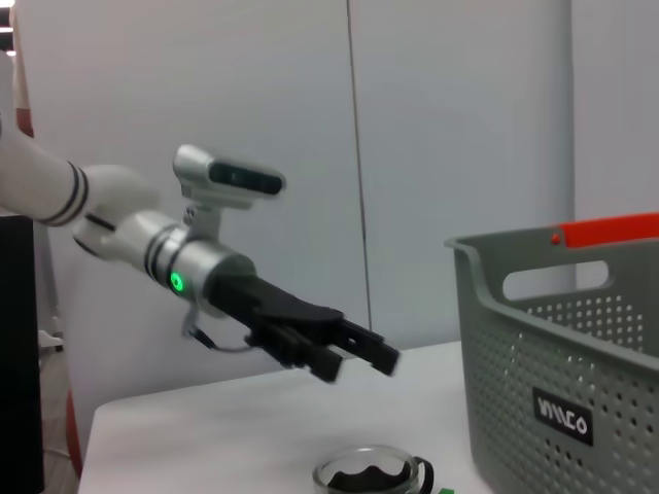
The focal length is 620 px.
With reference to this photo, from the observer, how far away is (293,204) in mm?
850

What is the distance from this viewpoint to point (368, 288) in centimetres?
89.9

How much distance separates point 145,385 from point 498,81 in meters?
0.64

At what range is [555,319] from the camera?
23.06 inches

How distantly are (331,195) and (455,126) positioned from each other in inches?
8.04

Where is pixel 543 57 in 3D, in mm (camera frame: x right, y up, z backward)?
(295, 274, -897)

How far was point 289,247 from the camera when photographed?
859 mm

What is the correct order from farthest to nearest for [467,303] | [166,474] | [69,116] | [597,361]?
[69,116] > [166,474] > [467,303] > [597,361]

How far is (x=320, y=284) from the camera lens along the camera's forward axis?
0.88 meters

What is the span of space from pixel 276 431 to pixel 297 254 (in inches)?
10.92

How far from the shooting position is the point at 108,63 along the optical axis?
2.509ft

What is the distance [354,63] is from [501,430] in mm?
542

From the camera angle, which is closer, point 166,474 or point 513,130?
point 166,474

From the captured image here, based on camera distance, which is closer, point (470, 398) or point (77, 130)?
point (470, 398)

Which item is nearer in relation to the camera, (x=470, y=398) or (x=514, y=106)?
(x=470, y=398)

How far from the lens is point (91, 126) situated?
0.77 metres

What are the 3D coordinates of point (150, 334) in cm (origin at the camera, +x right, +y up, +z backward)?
(-24.5, -11.4, -83.0)

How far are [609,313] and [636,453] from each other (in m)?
0.29

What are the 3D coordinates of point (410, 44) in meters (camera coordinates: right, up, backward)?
(0.101, 0.276, -0.849)

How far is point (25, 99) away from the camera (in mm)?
753

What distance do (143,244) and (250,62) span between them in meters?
0.34

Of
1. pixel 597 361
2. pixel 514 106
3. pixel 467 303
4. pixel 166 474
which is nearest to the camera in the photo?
pixel 597 361

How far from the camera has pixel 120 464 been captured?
61.5 cm
